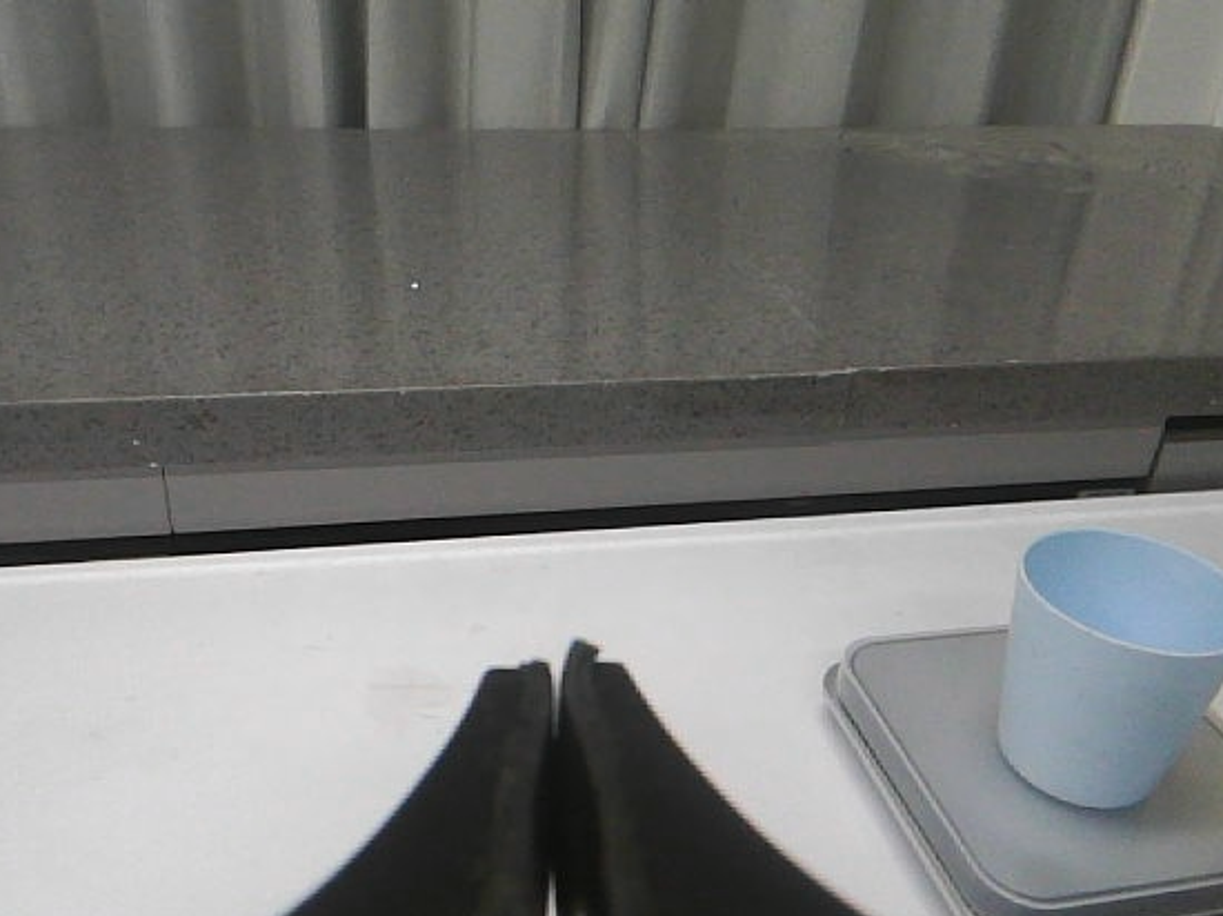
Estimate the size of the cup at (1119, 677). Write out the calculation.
Actual size ≈ 9.9 cm
Edges: (1094, 805), (1147, 539)
Size in pixels = sqrt((1147 - 1094)^2 + (805 - 539)^2) = 271 px
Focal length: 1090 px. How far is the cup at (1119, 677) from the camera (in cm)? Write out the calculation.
Depth = focal length * actual size / size in pixels = 1090 * 9.9 / 271 = 39.8 cm
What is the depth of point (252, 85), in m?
1.10
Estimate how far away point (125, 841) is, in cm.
42.5
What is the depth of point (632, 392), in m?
0.58
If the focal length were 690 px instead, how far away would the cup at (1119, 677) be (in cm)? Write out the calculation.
Depth = focal length * actual size / size in pixels = 690 * 9.9 / 271 = 25.2 cm
